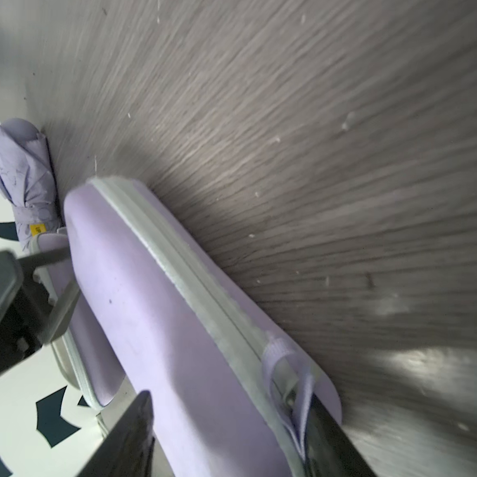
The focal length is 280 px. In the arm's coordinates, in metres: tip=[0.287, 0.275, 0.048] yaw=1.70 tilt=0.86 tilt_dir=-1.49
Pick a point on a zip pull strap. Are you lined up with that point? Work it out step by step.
Zip pull strap: pixel (299, 396)
Going straight down, the gripper lands at: (237, 404)
Gap right in the image: about 0.017 m
Gap up in the image: about 0.011 m
Image right, in the arm's axes = (cos(yaw), sin(yaw)) = (cos(1.70), sin(1.70)) = (-0.129, 0.992)
Image up, in the arm's axes = (-sin(yaw), cos(yaw)) = (-0.992, -0.129)
Move = gap right * image right + gap up * image up = 0.017 * (-0.129, 0.992) + 0.011 * (-0.992, -0.129) = (-0.013, 0.015) m
New position = tip + move = (0.287, 0.275) + (-0.013, 0.015) = (0.274, 0.290) m
Distance to move = sqrt((-0.013)^2 + 0.015^2) = 0.01985 m
Lined up (within 0.02 m)? 0.01985 < 0.02, so yes
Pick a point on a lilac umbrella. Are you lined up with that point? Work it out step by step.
Lilac umbrella: pixel (24, 176)
Going straight down, the gripper lands at: (237, 404)
Gap right in the image: about -0.347 m
Gap up in the image: about 0.021 m
Image right, in the arm's axes = (cos(yaw), sin(yaw)) = (cos(1.70), sin(1.70)) = (-0.129, 0.992)
Image up, in the arm's axes = (-sin(yaw), cos(yaw)) = (-0.992, -0.129)
Move = gap right * image right + gap up * image up = -0.347 * (-0.129, 0.992) + 0.021 * (-0.992, -0.129) = (0.024, -0.347) m
New position = tip + move = (0.287, 0.275) + (0.024, -0.347) = (0.311, -0.072) m
Distance to move = sqrt(0.024^2 + (-0.347)^2) = 0.348 m
Lined up (within 0.02 m)? 0.348 >= 0.02, so no
